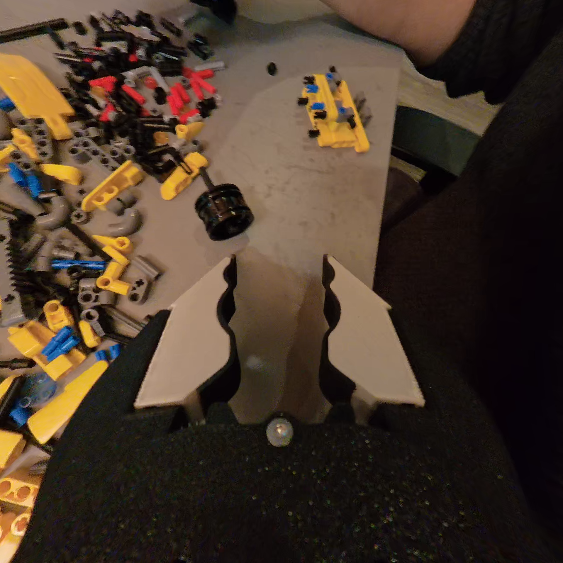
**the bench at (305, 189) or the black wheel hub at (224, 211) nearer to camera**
The black wheel hub.

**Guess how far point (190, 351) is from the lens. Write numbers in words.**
Seven centimetres.

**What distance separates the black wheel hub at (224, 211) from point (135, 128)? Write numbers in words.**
Ten centimetres.

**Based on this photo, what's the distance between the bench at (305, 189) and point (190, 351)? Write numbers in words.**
Fifteen centimetres.

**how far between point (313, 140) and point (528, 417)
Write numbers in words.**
Twenty-two centimetres.

